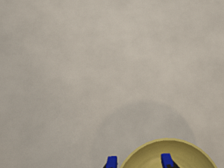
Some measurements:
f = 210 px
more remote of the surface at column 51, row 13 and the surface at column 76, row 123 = The surface at column 51, row 13.
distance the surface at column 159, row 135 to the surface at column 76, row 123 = 12.0 centimetres.
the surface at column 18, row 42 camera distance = 34.8 centimetres.
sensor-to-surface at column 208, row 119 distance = 30.6 centimetres.
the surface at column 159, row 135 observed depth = 30.3 centimetres.
